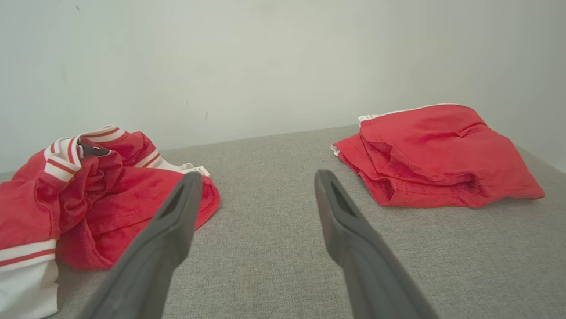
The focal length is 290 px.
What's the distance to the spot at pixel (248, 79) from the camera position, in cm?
60.0 centimetres
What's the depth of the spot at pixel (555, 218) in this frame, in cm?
26.3 centimetres
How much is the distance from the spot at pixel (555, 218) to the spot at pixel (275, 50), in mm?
496 millimetres
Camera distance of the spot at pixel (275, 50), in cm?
57.8 centimetres
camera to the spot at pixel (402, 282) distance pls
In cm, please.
6.5 centimetres
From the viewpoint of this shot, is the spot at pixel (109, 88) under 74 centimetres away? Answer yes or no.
yes
